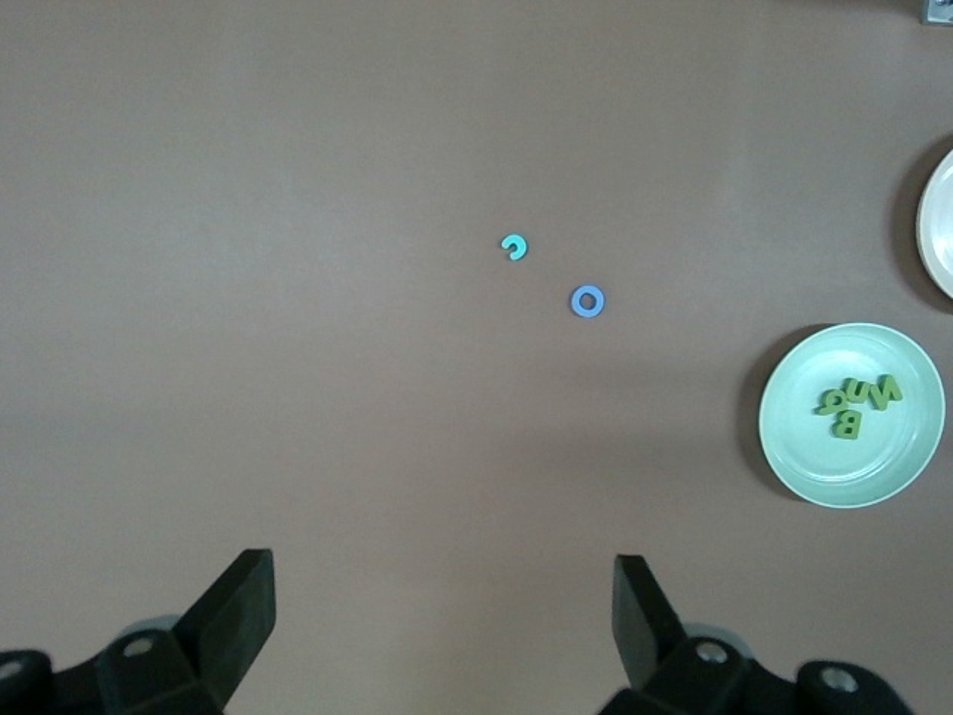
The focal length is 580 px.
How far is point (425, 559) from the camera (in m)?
0.631
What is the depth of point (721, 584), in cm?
64.5
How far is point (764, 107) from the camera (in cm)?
59.2
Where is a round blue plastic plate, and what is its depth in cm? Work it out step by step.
Pixel: (839, 472)
Edge pixels: (852, 323), (852, 507)
Size in the image = 507 − 323 = 184 px
Real size ≈ 19.8 cm
Depth = focal length × real size / size in the image = 580 × 19.8 / 184 = 62.4 cm
